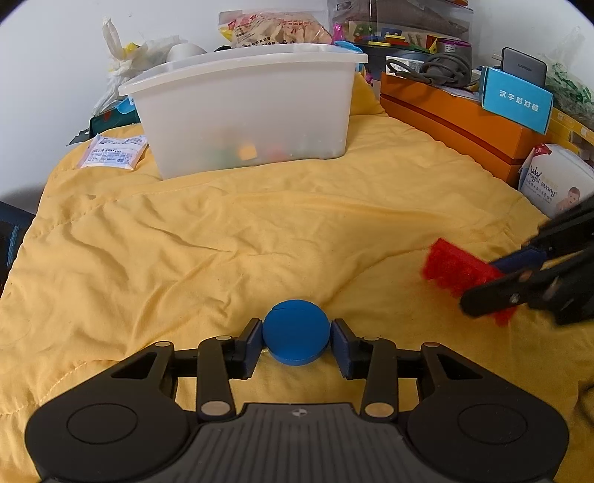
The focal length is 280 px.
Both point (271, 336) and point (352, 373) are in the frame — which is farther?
point (271, 336)

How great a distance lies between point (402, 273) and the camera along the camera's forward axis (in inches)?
7.45

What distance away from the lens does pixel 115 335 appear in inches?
6.01

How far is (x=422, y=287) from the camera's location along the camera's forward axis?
0.588ft

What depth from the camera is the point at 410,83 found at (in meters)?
0.372

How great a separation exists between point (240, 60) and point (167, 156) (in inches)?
5.50

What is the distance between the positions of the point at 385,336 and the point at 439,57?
0.427 meters

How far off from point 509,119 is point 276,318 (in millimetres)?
365

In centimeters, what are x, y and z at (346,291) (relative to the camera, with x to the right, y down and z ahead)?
(3.3, 1.8, 18.2)

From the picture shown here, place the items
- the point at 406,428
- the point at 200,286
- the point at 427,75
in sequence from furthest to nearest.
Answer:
the point at 427,75 → the point at 200,286 → the point at 406,428

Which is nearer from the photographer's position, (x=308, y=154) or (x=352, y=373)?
(x=352, y=373)

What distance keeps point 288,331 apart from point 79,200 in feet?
1.047

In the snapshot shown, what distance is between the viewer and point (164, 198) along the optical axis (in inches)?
10.55

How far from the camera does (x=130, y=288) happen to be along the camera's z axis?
0.184 meters

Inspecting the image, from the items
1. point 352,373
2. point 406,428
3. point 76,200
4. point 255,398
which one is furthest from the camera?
point 76,200

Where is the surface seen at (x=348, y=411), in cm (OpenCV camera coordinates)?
(1.3, 3.6, 6.1)

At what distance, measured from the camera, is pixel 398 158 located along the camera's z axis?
318mm

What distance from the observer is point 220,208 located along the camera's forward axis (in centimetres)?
25.0

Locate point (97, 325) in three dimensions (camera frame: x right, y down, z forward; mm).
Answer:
(-140, 43, 155)

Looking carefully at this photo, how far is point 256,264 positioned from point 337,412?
15.1 cm

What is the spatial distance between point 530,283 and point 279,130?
0.921 ft

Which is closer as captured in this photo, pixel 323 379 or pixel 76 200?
pixel 323 379

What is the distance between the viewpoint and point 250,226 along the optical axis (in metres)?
0.232
